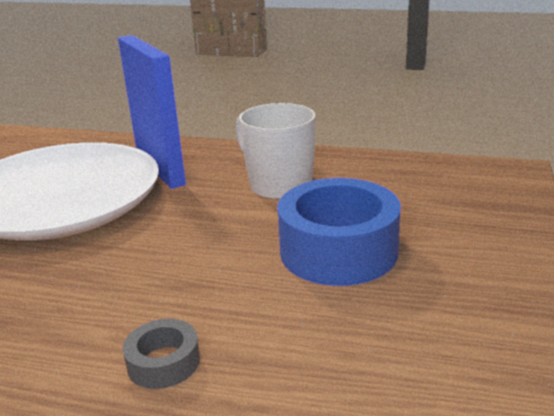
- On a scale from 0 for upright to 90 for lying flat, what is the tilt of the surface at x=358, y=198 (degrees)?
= 0
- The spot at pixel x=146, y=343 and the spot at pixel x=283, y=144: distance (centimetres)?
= 25.7
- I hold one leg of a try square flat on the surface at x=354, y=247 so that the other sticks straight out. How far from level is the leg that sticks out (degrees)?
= 0
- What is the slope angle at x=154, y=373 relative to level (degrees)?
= 90
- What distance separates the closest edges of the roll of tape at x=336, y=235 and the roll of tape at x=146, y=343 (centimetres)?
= 11.3
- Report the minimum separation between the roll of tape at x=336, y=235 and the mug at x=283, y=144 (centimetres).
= 6.0
